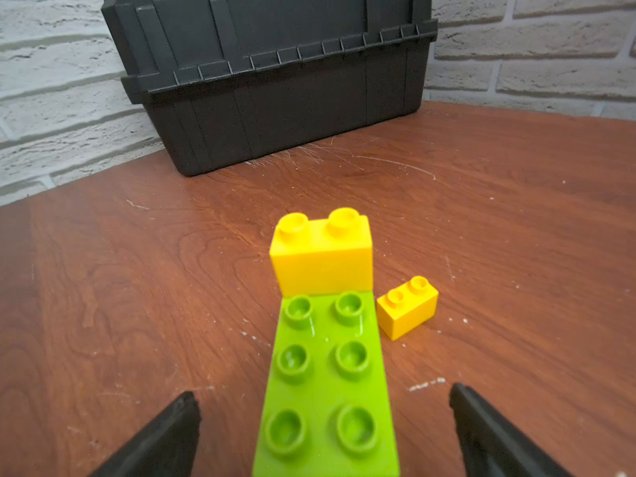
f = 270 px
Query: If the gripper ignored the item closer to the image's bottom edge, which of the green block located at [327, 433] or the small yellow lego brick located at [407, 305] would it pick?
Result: the small yellow lego brick
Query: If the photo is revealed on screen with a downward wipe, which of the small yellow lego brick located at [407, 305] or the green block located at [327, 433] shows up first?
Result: the small yellow lego brick
